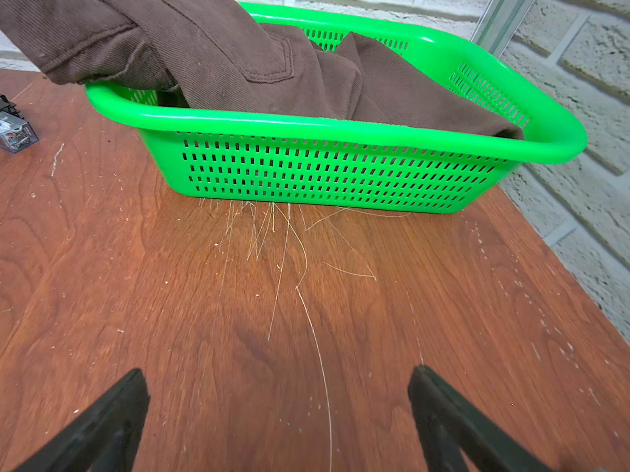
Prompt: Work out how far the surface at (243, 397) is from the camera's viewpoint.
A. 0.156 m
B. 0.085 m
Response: A.

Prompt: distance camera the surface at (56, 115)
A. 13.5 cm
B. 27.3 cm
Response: B.

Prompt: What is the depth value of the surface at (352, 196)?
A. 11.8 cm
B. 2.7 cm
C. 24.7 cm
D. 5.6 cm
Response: C.

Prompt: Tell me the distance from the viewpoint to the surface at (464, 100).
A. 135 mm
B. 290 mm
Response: B.

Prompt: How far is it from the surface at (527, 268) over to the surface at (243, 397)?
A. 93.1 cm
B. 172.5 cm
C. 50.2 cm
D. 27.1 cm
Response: D.

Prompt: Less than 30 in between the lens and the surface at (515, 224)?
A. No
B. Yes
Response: B.

